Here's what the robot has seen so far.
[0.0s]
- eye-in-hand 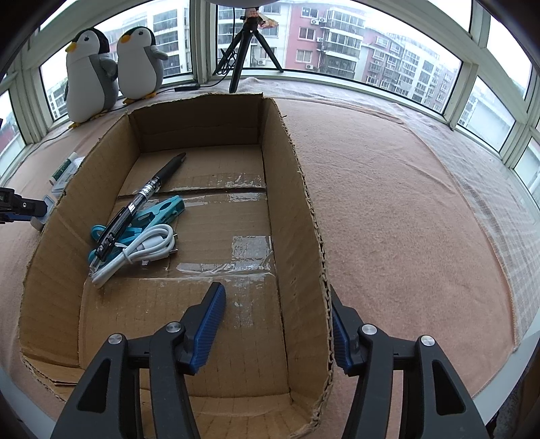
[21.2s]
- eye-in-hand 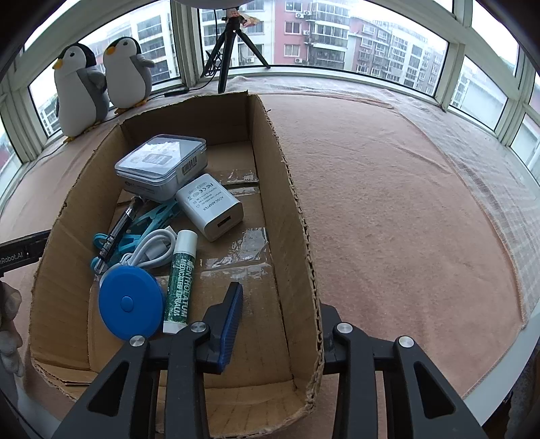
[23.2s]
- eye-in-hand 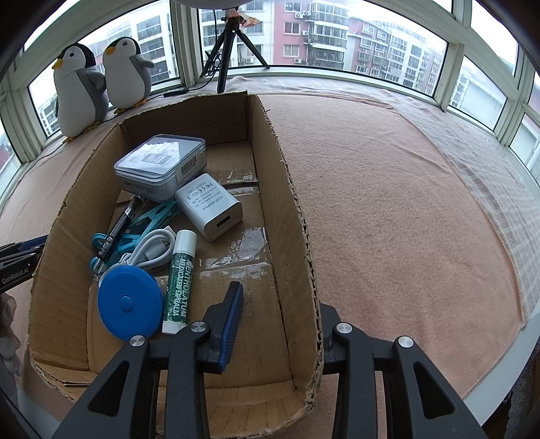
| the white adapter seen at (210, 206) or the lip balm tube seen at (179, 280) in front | The lip balm tube. |
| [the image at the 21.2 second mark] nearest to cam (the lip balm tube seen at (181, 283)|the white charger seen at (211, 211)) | The lip balm tube. |
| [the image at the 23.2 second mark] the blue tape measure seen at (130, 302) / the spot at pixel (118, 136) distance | 19.3 cm. |
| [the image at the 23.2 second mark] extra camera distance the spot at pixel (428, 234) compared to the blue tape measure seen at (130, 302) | 6.0 cm. |
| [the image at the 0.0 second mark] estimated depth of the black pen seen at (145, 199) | 15.2 cm. |
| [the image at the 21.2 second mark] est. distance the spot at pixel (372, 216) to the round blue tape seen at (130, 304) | 20.3 cm. |
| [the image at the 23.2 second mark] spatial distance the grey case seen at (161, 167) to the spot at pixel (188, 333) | 12.7 cm. |
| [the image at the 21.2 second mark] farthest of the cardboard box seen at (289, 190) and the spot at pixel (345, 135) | The spot at pixel (345, 135). |
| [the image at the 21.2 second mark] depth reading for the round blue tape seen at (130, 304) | 10.4 cm. |
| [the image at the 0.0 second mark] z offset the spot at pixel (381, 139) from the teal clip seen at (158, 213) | 13.9 cm. |
